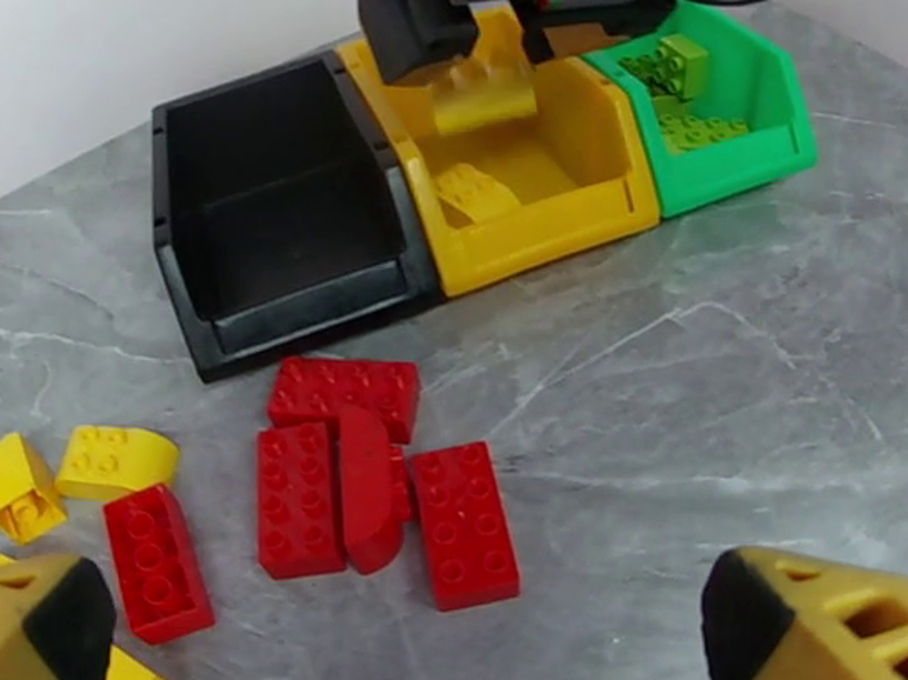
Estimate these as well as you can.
TCP aim correction toward the green bin at x=752, y=74:
right: 21.0cm / up: 0.7cm
the yellow bin at x=523, y=162 depth (from camera):
43.3cm
the black bin at x=289, y=240 offset from the jaw tips along pointing direction:
31.2cm
sideways alignment to the yellow bin at x=523, y=162:
right: 7.2cm
forward gap from fingertips along the gripper's axis to the green bin at x=752, y=74:
33.0cm
the black bin at x=289, y=240 sideways distance from gripper:
left: 7.1cm
